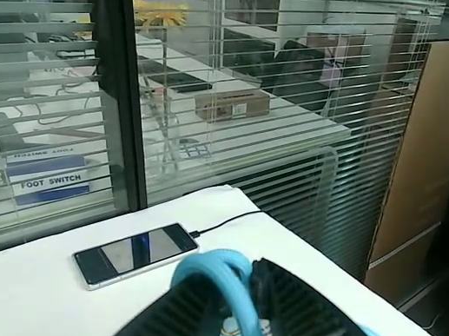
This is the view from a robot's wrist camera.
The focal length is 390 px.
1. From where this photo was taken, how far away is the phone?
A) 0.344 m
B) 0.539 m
B) 0.539 m
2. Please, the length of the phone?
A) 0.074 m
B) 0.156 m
B) 0.156 m
